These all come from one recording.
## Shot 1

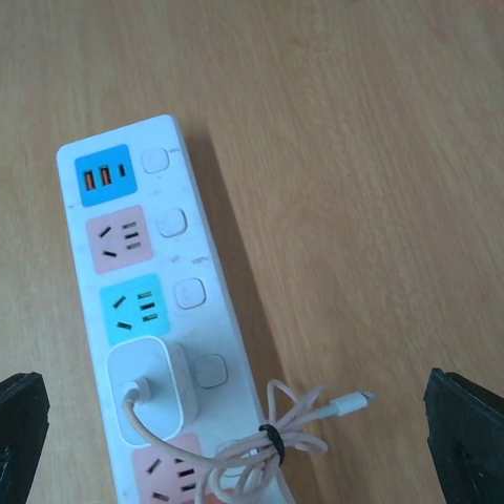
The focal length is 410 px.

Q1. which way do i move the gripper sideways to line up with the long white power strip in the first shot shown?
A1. left

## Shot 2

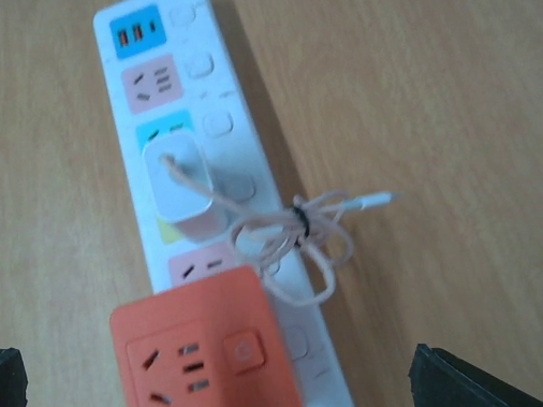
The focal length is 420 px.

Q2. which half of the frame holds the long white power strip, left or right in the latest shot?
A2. left

